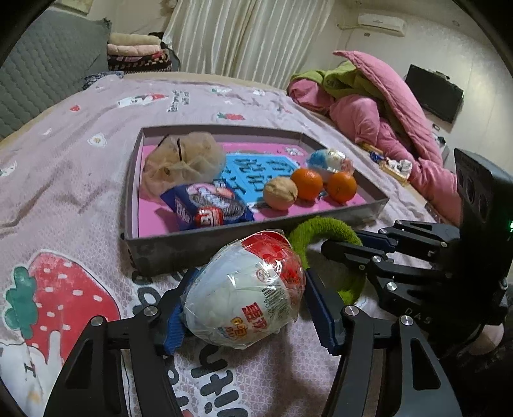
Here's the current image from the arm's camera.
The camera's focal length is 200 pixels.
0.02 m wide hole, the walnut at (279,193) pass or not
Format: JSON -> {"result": false}
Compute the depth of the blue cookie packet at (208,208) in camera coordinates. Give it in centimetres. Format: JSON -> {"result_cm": 13.1}
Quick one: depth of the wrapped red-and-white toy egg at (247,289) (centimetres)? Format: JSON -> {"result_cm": 7.8}
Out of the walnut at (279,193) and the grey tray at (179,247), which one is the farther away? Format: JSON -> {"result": "walnut"}
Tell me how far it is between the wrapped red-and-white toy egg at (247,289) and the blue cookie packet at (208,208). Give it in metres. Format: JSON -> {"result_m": 0.069}
